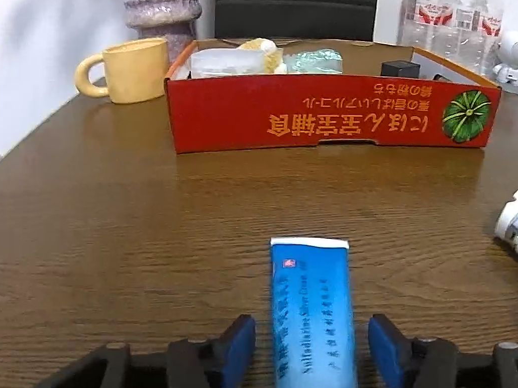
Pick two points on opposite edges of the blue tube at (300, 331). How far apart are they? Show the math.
Physical span ~ 3.5 cm
Endpoints: (272, 333), (354, 329)
Span in pixels = sqrt((354 - 272)**2 + (333 - 329)**2) = 82 px
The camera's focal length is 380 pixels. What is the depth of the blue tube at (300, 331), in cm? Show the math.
Depth = focal length * physical span / span in pixels = 380 * 3.5 / 82 = 16.2 cm
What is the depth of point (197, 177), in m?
0.29
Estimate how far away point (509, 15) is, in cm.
63.2
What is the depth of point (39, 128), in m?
0.39
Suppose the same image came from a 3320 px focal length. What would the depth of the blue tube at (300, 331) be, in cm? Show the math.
Depth = focal length * physical span / span in pixels = 3320 * 3.5 / 82 = 141.7 cm
